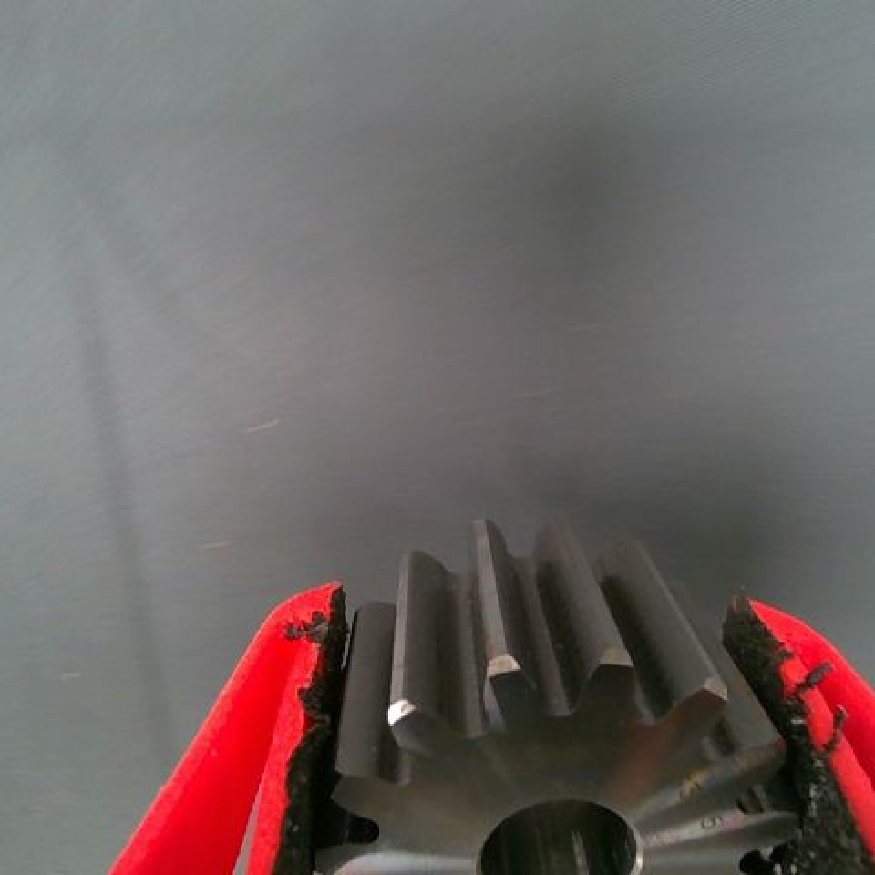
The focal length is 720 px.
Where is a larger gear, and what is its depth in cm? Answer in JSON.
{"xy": [544, 719], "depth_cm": 6.6}
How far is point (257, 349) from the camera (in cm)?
13.7
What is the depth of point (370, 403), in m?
0.140
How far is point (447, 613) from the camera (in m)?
0.081
